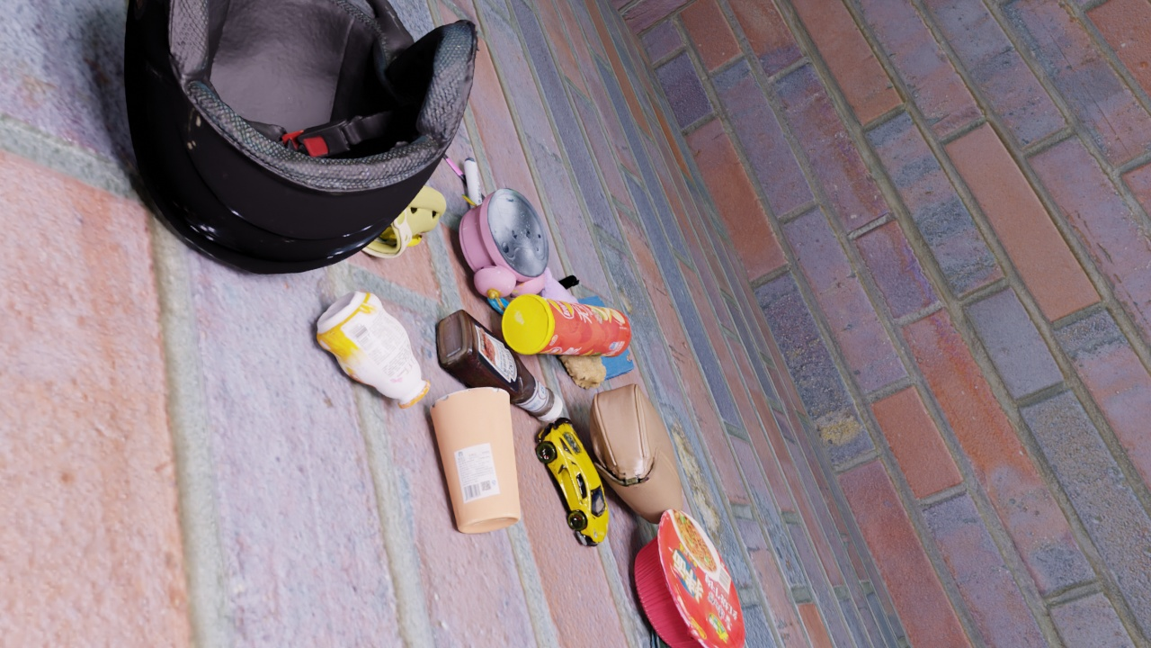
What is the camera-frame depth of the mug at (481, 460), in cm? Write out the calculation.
Edges: (467, 389), (491, 531)
True size across the line of sight ≈ 13.6 cm
Size in pixels = √((491 - 467)² + (531 - 389)²) = 144 px
Focal length ≈ 830 px
Distance = focal length × true size / size in pixels = 830 × 13.6 / 144 = 78.4 cm
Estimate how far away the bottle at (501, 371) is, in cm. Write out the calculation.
Edges: (436, 324), (555, 421)
True size across the line of sight ≈ 17.4 cm
Size in pixels = √((555 - 436)² + (421 - 324)²) = 154 px
Distance = focal length × true size / size in pixels = 830 × 17.4 / 154 = 93.8 cm
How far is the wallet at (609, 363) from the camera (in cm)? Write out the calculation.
Edges: (593, 295), (621, 375)
True size across the line of sight ≈ 13.0 cm
Size in pixels = √((621 - 593)² + (375 - 295)²) = 85 px
Distance = focal length × true size / size in pixels = 830 × 13.0 / 85 = 126.9 cm
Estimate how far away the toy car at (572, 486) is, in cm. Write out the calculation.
Edges: (548, 423), (602, 542)
True size across the line of sight ≈ 15.4 cm
Size in pixels = √((602 - 548)² + (542 - 423)²) = 131 px
Distance = focal length × true size / size in pixels = 830 × 15.4 / 131 = 97.6 cm
